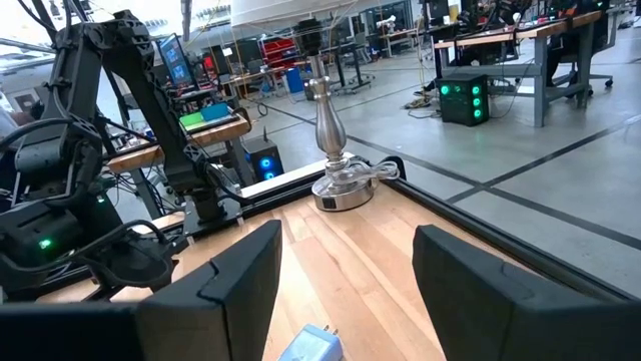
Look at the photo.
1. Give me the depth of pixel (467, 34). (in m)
3.42
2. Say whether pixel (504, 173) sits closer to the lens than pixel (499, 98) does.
yes
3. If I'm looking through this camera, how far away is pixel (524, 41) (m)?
3.07
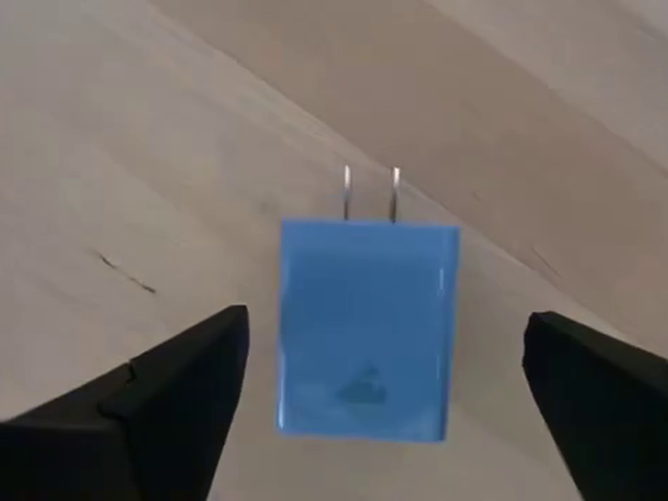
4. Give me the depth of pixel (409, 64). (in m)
0.14
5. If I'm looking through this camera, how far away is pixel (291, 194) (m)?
0.14
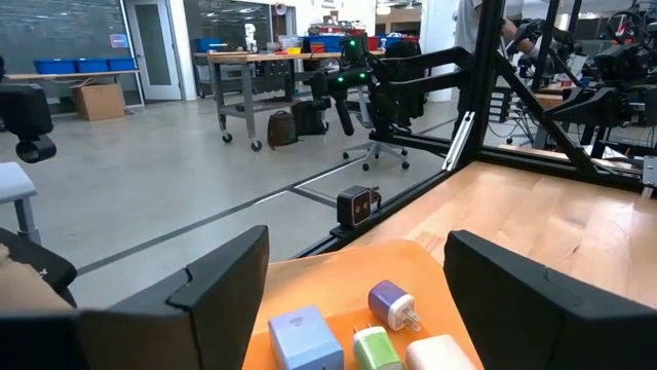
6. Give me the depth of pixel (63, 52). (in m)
4.84
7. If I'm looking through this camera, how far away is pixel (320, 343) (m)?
0.25
